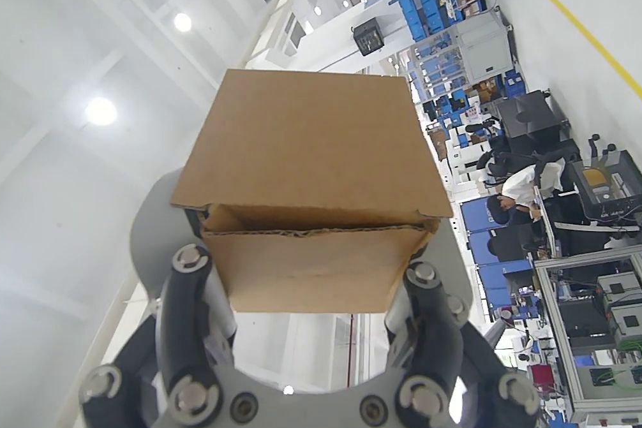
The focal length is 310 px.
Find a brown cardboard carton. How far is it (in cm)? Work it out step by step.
Location: (313, 184)
Endpoints: (175, 189), (445, 194)
Size in pixels = √((445 - 175)² + (194 - 189)²) = 270 px
Physical size ≈ 8.6 cm
Distance from the camera = focal length · physical size / size in pixels = 310 · 8.6 / 270 = 9.9 cm
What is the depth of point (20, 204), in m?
4.075
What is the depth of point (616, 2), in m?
1.803
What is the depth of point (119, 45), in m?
5.264
